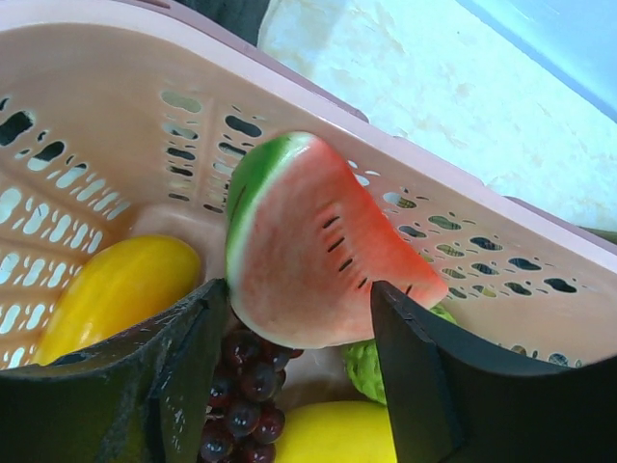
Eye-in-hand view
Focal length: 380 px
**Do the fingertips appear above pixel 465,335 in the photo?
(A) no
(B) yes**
B

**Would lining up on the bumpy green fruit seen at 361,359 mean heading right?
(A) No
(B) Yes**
B

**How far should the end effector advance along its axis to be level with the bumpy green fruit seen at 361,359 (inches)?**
0.4 in

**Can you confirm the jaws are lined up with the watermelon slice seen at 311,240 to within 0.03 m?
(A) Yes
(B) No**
A

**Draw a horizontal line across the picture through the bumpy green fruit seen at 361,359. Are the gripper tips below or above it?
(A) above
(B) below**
A

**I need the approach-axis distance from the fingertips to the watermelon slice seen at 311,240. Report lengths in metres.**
0.012 m

